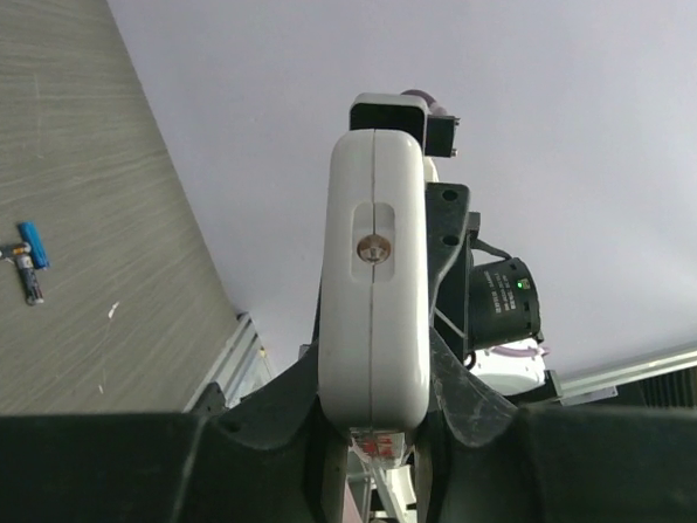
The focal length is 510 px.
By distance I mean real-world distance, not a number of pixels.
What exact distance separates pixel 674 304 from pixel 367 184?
37.62 inches

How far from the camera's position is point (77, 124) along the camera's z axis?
23.26 inches

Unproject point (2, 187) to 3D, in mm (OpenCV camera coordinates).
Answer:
(-300, -64, 461)

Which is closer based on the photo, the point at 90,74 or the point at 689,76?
the point at 90,74

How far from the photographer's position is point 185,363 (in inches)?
26.29

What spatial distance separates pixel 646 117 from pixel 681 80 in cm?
7.3

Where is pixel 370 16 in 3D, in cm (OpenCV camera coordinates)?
(3.3, -36.1, 74.5)

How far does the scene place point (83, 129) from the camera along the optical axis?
1.960 feet

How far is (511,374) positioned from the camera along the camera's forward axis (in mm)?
486

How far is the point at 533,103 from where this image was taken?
768 mm

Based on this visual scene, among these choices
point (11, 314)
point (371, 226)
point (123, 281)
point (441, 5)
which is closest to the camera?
point (371, 226)

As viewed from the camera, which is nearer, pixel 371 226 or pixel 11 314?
pixel 371 226

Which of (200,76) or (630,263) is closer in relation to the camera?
(200,76)

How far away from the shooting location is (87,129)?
1.982 ft

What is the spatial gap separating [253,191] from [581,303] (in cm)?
59.4

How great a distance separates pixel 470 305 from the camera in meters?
0.315

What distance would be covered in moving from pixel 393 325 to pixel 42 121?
0.578 m

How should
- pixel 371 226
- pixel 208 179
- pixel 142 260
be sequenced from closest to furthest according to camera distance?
pixel 371 226, pixel 142 260, pixel 208 179

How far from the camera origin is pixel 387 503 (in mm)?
1467

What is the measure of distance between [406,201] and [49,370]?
0.465 m

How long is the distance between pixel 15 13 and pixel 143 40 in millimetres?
237

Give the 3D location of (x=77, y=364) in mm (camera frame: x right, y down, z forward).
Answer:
(-250, 96, 486)

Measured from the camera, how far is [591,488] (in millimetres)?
30
